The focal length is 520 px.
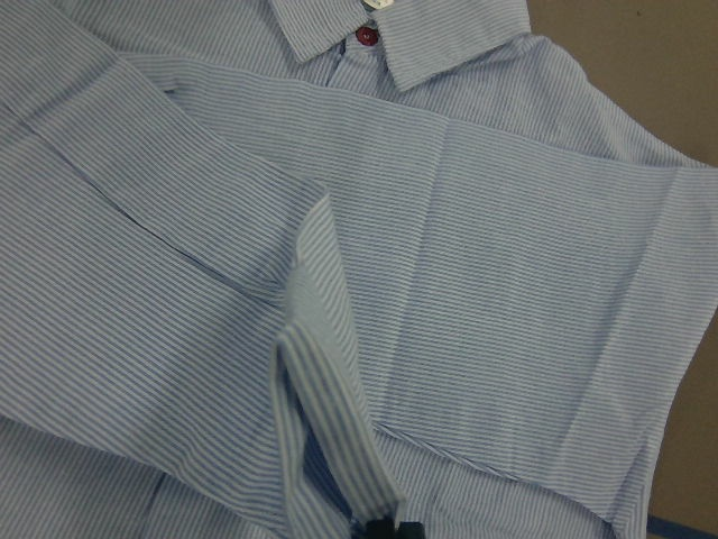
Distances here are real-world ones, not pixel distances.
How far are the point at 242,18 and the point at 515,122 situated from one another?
171 millimetres

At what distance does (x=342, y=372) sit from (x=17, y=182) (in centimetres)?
19.5

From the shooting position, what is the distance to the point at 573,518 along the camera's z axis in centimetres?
28.5

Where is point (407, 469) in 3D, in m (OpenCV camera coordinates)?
(0.025, 0.103, 0.272)

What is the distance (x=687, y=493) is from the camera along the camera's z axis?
0.305 meters

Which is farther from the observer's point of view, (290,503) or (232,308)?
(232,308)

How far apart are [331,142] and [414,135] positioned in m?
0.049

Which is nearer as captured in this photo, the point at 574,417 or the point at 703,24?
the point at 574,417

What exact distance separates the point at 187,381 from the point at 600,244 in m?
0.249

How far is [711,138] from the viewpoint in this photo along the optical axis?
1.152 feet

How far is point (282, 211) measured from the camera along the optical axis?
27.9 centimetres

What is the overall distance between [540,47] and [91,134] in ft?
0.880

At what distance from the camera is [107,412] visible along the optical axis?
24.3cm

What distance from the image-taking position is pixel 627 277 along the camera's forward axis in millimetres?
318

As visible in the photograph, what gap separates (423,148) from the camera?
303mm

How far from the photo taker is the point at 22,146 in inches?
10.14

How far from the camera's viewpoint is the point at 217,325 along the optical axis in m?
0.259

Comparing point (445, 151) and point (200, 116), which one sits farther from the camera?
point (445, 151)

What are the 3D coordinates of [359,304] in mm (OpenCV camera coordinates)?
(0, 17, 281)

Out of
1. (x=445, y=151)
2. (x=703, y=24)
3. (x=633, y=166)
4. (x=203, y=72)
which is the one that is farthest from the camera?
(x=703, y=24)

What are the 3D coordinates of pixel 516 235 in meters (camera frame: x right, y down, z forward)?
(0.093, -0.022, 0.308)

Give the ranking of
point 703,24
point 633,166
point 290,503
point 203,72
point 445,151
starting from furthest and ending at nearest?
point 703,24
point 633,166
point 445,151
point 203,72
point 290,503

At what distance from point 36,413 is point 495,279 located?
24.2 cm
